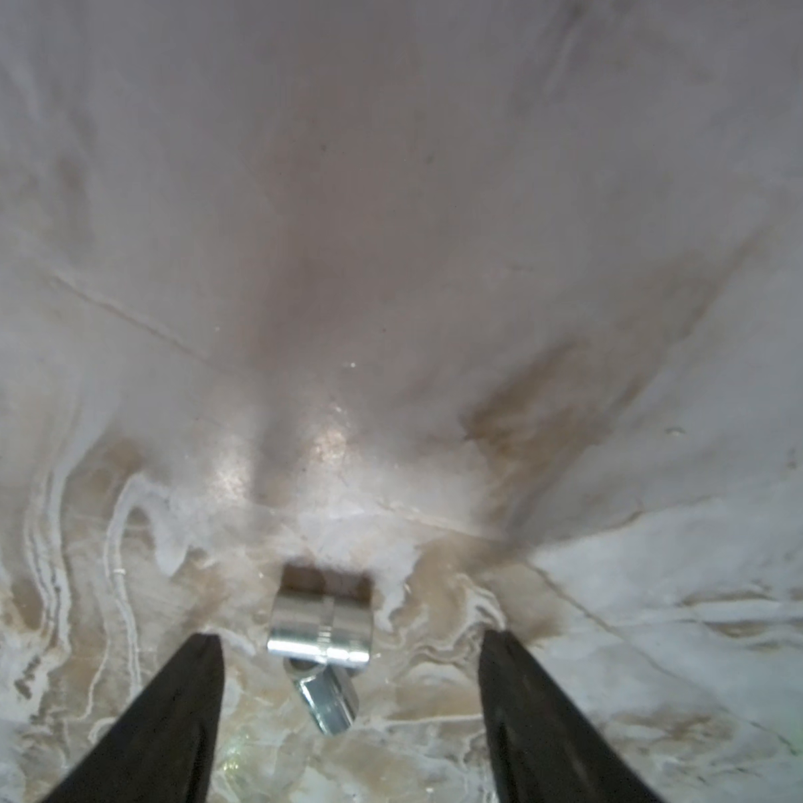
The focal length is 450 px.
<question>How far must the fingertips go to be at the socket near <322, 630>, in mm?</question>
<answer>13 mm.</answer>
